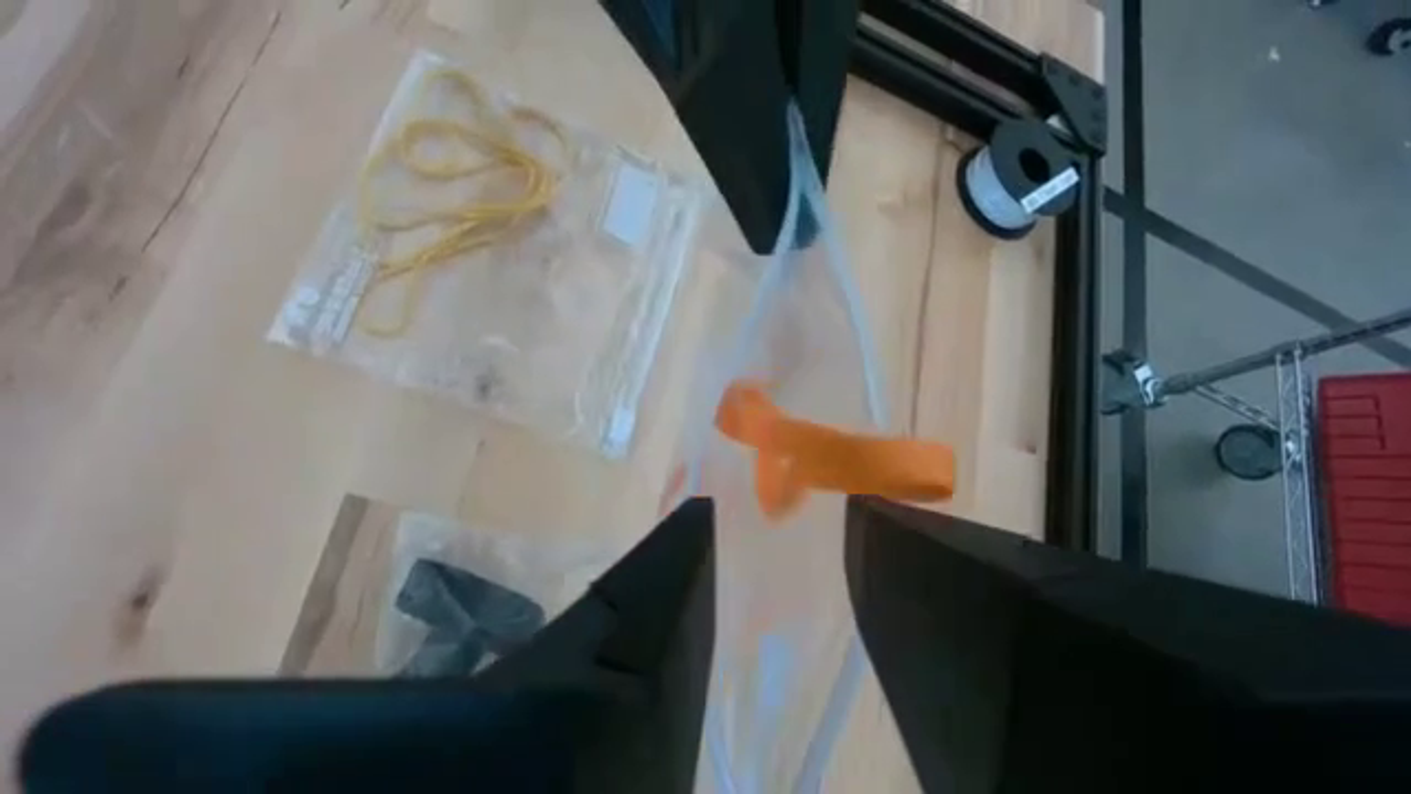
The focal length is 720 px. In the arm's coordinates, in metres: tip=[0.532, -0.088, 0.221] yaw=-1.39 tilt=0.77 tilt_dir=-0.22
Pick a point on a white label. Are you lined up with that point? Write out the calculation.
White label: pixel (629, 212)
Going straight down, the gripper lands at: (546, 604)
Gap right in the image ≈ 0.024 m
Gap up in the image ≈ 0.193 m
Image right, in the arm's axes = (cos(yaw), sin(yaw)) = (cos(-1.39), sin(-1.39)) = (0.180, -0.984)
Image up, in the arm's axes = (-sin(yaw), cos(yaw)) = (0.984, 0.180)
Move = gap right × image right + gap up × image up = 0.024 × (0.180, -0.984) + 0.193 × (0.984, 0.180) = (0.194, 0.011) m
Target = tip + move = (0.532, -0.088) + (0.194, 0.011) = (0.726, -0.077) m
Length of the move = √(0.194² + 0.011²) = 0.194 m
Lined up (within 0.02 m)? 0.194 ≥ 0.02, so no
